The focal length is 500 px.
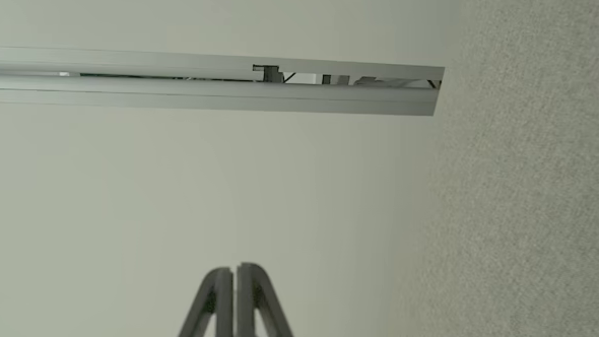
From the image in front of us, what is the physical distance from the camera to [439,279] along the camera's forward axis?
0.34 meters

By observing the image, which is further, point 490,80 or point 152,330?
point 152,330

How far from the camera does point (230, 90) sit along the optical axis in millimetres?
694

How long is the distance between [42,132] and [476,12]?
0.58 meters

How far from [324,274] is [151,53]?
1.371ft

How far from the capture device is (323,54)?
2.274 feet

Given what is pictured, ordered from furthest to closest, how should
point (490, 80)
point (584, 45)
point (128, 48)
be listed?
point (128, 48) > point (490, 80) > point (584, 45)

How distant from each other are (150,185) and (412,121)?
383 millimetres

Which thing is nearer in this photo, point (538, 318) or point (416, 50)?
point (538, 318)

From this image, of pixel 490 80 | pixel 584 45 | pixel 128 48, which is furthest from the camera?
pixel 128 48

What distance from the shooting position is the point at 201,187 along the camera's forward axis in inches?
28.90

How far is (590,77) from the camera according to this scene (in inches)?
8.59

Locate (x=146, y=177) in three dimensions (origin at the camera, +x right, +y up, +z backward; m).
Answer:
(-0.225, -0.011, -0.720)

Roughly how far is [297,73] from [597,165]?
52.3cm

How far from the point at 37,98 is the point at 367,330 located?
623 mm

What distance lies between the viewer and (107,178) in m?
0.71

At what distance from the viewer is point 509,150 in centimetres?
27.0

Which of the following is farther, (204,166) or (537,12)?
(204,166)

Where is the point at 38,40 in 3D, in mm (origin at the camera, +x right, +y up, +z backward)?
(-342, 170, -642)

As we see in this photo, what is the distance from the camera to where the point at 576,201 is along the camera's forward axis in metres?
0.21

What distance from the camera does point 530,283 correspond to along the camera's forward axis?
236 mm

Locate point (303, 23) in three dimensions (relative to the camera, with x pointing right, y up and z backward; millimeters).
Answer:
(1, 183, -677)

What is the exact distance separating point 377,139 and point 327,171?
3.18 inches
